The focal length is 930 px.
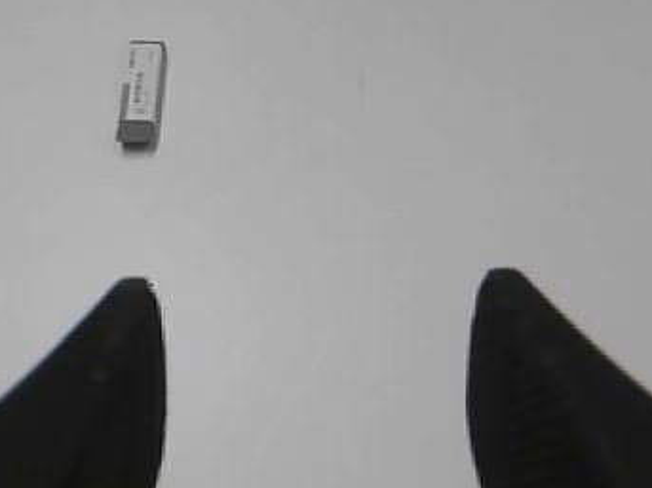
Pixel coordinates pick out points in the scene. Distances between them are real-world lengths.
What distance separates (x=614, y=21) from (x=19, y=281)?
0.30 meters

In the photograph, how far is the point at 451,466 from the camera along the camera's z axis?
1.125ft

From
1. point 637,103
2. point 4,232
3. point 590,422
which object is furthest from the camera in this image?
point 637,103

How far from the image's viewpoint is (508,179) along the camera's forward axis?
1.325ft

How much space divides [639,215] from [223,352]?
184 millimetres

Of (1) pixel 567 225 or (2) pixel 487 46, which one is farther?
(2) pixel 487 46

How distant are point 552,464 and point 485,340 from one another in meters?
0.02

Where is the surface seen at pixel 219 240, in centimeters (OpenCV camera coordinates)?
(-4.4, -0.2, 38.5)

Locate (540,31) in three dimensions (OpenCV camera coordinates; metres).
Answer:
(0.105, -0.104, 0.447)

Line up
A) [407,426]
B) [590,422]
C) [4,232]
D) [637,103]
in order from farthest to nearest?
[637,103], [4,232], [407,426], [590,422]

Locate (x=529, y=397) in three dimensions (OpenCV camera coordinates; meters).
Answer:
(0.021, 0.016, 0.097)

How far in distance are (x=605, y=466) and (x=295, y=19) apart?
390 mm

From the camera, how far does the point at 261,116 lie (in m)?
0.42

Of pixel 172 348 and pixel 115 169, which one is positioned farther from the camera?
pixel 115 169

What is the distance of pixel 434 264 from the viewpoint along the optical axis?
38.2cm

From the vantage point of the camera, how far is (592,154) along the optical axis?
412 mm

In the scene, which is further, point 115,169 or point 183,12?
point 183,12

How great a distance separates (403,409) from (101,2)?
245 mm

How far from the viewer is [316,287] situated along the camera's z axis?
37.6cm

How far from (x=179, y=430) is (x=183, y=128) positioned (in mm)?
136

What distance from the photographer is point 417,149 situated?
41.0 centimetres

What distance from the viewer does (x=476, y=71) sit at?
0.43 metres

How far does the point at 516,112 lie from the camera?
16.61 inches
